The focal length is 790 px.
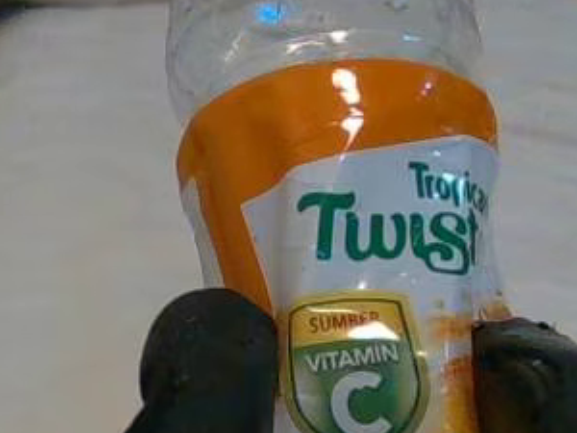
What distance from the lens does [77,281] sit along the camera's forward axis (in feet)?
1.508

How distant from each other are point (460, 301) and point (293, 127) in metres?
0.030

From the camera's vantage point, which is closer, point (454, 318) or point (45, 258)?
point (454, 318)

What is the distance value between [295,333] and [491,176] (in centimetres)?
3.7

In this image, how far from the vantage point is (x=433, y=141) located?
10.3 centimetres

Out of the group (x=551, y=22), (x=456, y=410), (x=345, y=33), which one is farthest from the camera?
(x=551, y=22)

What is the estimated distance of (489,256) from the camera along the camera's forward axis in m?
0.103

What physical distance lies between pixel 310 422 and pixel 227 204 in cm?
3.2

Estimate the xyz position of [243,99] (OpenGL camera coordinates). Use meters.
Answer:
(-0.006, 0.015, -0.107)

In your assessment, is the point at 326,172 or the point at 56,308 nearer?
the point at 326,172

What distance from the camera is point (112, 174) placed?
58.3cm

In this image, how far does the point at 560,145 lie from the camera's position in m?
0.599

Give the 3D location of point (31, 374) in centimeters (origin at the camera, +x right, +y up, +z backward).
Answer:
(-12.7, -7.9, -38.7)

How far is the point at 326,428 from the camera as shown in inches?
3.44

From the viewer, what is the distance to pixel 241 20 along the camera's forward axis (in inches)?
4.64

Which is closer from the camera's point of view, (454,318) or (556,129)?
(454,318)

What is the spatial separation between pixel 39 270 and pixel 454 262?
0.413 metres

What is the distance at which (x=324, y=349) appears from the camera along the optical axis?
9.1cm

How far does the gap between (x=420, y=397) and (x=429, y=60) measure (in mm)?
48

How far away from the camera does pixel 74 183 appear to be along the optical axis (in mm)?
573

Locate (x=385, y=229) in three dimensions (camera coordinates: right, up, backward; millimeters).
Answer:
(12, -2, -97)

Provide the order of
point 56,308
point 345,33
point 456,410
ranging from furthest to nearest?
1. point 56,308
2. point 345,33
3. point 456,410
